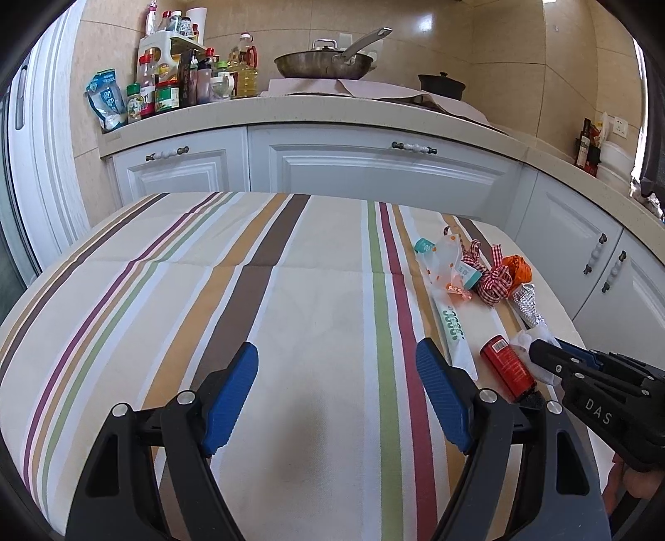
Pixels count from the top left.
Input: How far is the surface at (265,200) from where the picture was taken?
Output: About 0.398 metres
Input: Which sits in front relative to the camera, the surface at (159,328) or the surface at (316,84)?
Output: The surface at (159,328)
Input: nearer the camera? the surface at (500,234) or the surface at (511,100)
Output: The surface at (500,234)
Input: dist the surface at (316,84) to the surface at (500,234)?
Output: About 0.601 metres
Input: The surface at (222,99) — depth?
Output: About 0.522 metres
